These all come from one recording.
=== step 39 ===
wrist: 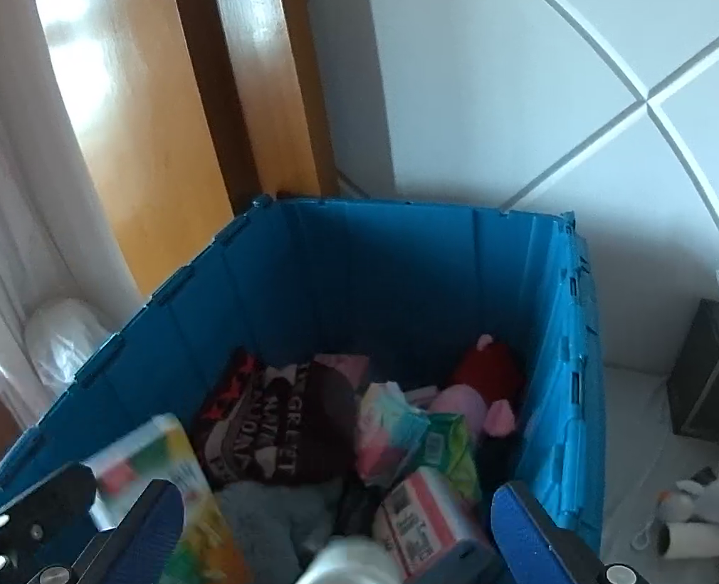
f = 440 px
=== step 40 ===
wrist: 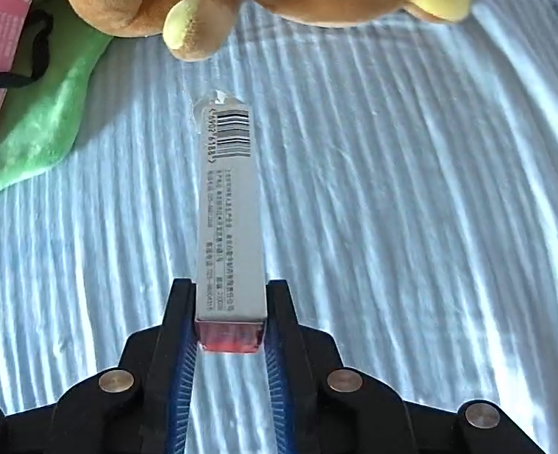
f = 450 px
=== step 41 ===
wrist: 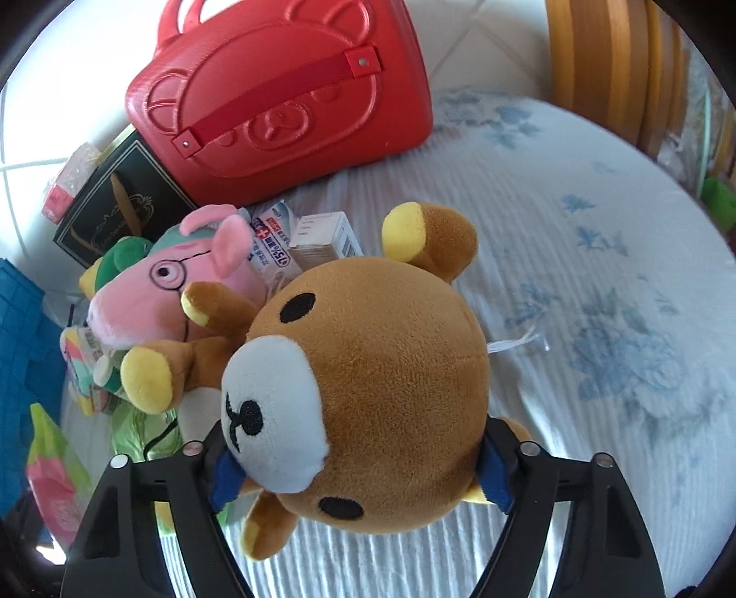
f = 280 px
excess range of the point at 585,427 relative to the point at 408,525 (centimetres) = 4
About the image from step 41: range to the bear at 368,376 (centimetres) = 7
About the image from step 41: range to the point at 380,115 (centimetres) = 21
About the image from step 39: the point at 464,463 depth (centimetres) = 42
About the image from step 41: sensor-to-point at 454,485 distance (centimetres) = 8
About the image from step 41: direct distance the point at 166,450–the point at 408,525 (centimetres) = 22
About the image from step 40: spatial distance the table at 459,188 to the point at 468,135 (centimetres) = 3
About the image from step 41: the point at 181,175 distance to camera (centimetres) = 24
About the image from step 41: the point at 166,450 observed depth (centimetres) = 19
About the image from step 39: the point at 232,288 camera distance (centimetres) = 51
